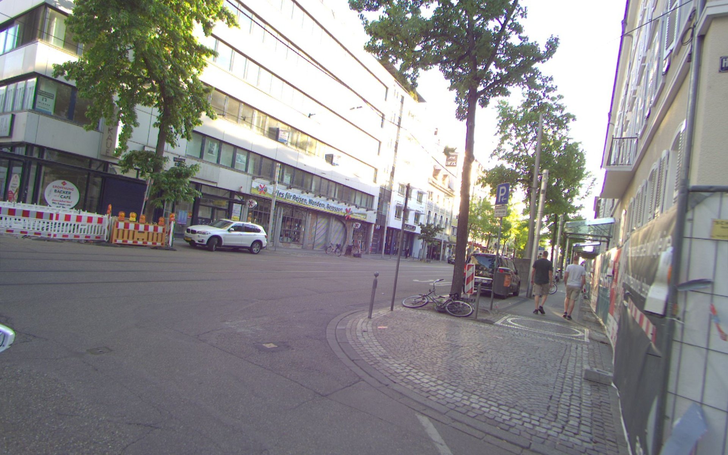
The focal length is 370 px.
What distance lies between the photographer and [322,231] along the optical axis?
4155 cm

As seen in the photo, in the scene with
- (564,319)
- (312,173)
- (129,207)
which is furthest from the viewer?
(312,173)

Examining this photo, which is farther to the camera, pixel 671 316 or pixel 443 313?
pixel 443 313

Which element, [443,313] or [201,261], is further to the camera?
[201,261]

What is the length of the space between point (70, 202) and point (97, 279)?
14344 mm

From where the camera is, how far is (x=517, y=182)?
26413 mm

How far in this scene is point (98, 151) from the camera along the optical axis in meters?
19.0

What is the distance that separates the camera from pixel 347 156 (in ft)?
126

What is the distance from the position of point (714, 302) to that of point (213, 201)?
2902 centimetres

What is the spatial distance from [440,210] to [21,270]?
59451 millimetres

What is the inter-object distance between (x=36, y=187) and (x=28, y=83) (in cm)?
470

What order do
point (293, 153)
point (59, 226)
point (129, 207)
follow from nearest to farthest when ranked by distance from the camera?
point (59, 226)
point (129, 207)
point (293, 153)

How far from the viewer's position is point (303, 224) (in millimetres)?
34467

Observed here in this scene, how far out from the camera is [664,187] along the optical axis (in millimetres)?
6960

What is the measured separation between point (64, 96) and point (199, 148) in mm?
7118

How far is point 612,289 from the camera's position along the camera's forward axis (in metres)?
7.81

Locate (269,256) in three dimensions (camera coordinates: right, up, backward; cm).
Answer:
(-566, -106, -2192)

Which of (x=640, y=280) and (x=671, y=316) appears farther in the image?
(x=640, y=280)

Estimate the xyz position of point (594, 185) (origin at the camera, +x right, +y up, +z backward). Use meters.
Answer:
(33.58, 7.30, -54.95)

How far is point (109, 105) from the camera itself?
1564 centimetres

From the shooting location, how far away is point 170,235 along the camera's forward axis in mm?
17347

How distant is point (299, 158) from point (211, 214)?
9.55 metres

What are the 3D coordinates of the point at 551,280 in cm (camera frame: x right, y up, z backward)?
(564, -126, -1132)
